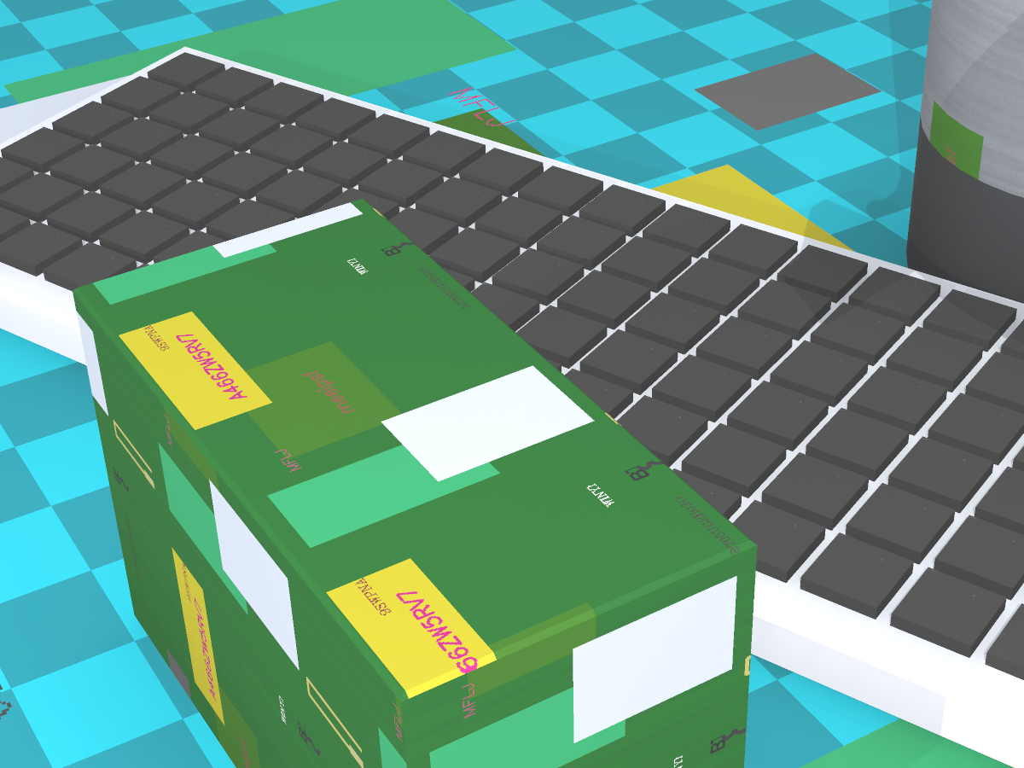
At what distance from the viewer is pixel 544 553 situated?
274 millimetres

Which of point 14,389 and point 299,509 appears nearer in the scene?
point 299,509

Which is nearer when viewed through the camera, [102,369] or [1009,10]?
[102,369]

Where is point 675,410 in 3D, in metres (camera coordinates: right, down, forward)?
(0.035, 0.006, 0.408)

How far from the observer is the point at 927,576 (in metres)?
0.361

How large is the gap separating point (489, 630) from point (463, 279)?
20.3 cm

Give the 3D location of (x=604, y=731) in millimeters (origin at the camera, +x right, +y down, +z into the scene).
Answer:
(14, 51, 278)

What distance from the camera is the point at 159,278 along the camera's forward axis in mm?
339

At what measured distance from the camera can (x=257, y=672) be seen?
1.022 feet

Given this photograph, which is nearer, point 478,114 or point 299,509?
point 299,509

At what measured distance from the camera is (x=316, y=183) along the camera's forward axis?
0.495 m

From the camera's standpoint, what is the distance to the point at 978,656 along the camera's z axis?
0.347m

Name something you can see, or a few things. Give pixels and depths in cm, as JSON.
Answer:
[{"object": "box", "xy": [402, 520], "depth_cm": 28.1}]

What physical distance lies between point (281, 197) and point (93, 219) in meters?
0.048

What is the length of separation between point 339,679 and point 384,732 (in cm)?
1.4

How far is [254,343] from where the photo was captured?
32.1 centimetres

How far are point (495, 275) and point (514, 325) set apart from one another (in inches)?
0.83

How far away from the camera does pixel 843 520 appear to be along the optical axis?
0.380 metres
